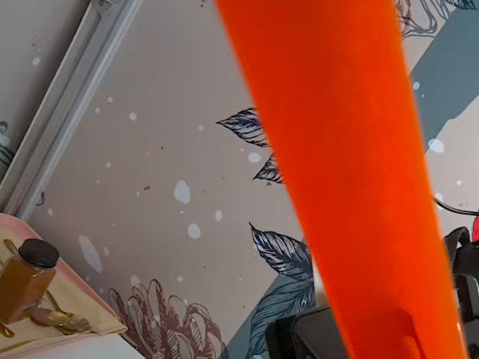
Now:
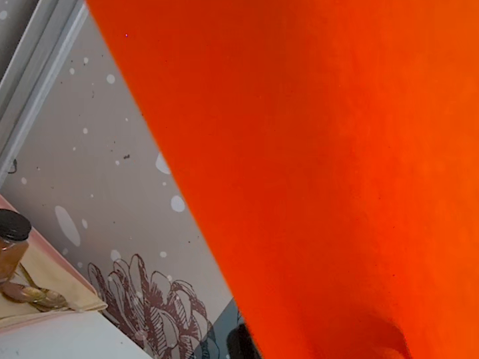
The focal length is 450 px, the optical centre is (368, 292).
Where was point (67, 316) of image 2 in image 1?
[90, 339]
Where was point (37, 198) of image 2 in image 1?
[63, 228]
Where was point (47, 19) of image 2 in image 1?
[76, 64]
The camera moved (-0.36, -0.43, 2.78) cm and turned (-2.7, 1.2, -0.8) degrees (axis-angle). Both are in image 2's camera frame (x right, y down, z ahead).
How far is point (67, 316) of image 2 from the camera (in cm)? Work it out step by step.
Same point in image 1: (90, 339)
Lens distortion: small
With the camera's turn undone = (90, 339) rotated by (2.7, -1.2, 0.8) degrees = (77, 314)
Parallax in x = 77 − 67 = 10 px
Pixels from centre = 77 − 368 = -291 px
Depth = (focal length × move right − pixels from centre × move ahead) ÷ parallax = (450 × (-0.36) − (-291) × 2.78) ÷ 10 = (-162 − (-808.98)) ÷ 10 = 646.98 ÷ 10 = 64.7 cm
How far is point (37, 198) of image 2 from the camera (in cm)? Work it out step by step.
Same point in image 1: (63, 228)
Lens distortion: small, but non-square pixels can throw off triangulation
Depth by eye ≈ 74.2 cm
